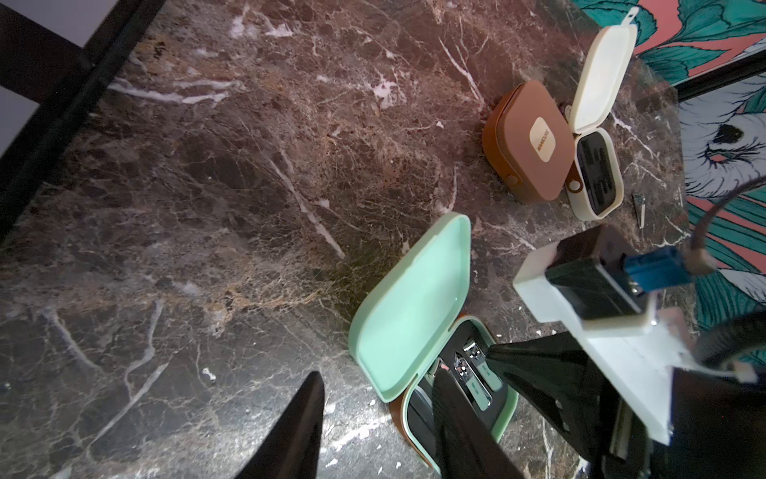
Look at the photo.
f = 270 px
Across and up/down, how far is the brown case located at [533, 167] from where the TCP is pointing, in millimetres? Answer in JSON. Count right and up as positive.
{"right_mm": 165, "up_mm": 18}
Quick check: fingertips to the brown case located at [533, 167], along the approach axis, how far, in millimetres? Answer in JSON.
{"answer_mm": 218}
what's the side-to-side gap from the fingers to the mint green case located at [405, 321]
I need it in millimetres. Answer in JSON. Count right as positive.
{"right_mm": 18}
If we only count the gripper's forward direction, how far is the mint green case located at [405, 321] from the fingertips, in millimetres? Answer in JSON.
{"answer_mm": 63}
